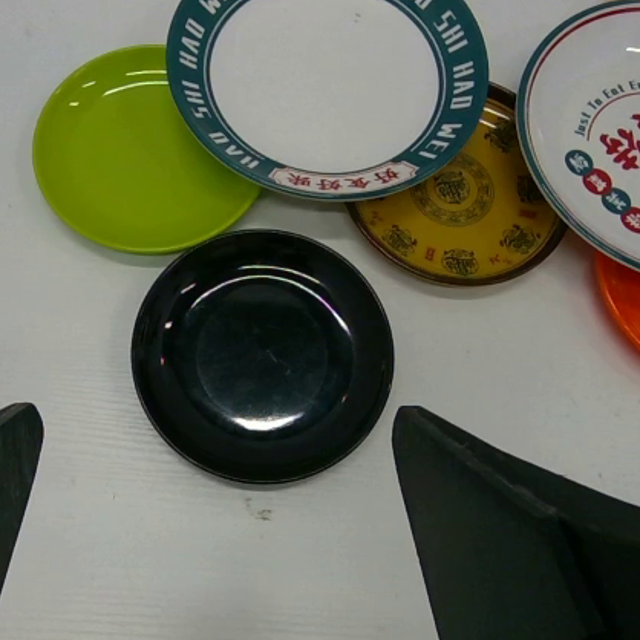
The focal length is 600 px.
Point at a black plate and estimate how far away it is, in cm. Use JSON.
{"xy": [264, 346], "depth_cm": 35.3}
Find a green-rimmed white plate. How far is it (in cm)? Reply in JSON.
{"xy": [331, 84], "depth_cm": 38.0}
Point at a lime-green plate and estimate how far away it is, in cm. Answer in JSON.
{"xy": [124, 170], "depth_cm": 38.5}
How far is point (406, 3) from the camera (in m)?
0.390
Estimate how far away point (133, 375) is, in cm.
33.8
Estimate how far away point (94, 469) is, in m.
0.342
